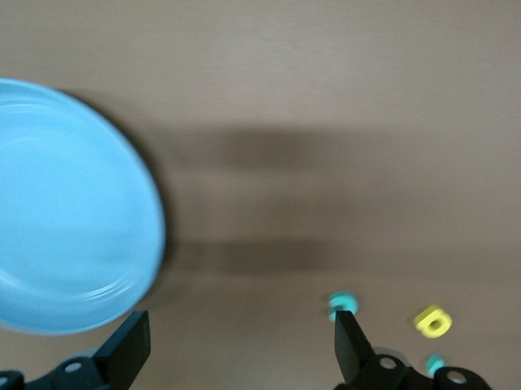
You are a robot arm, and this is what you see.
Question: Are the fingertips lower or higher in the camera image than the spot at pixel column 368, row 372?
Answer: In the camera image, the fingertips appear higher than the spot at pixel column 368, row 372.

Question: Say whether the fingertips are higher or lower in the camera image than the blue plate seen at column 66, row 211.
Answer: In the camera image, the fingertips appear lower than the blue plate seen at column 66, row 211.

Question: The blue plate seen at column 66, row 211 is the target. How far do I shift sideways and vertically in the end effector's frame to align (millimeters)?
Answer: Go 148 mm left and 44 mm up.

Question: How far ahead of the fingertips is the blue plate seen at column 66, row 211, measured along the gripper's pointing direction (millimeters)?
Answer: About 91 mm along the axis.

